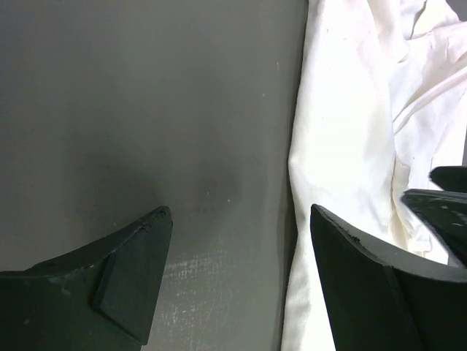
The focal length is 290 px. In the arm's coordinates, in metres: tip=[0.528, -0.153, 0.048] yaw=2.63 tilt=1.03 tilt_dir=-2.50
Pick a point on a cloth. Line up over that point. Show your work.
Cloth: at (381, 111)
Where the gripper would land: (216, 209)
Offset right in the image ≈ 0.123 m
Offset up in the image ≈ 0.068 m
Image right, in the arm's axes = (cos(yaw), sin(yaw)) = (cos(2.63), sin(2.63)) = (-0.872, 0.490)
Image up, in the arm's axes = (-sin(yaw), cos(yaw)) = (-0.490, -0.872)
Move = offset right × image right + offset up × image up = 0.123 × (-0.872, 0.490) + 0.068 × (-0.490, -0.872) = (-0.141, 0.001) m
Goal = tip + move = (0.528, -0.153) + (-0.141, 0.001) = (0.387, -0.152) m
Length of the move = √((-0.141)² + 0.001²) = 0.141 m
Lined up before the move (within 0.02 m)? 0.141 ≥ 0.02, so no
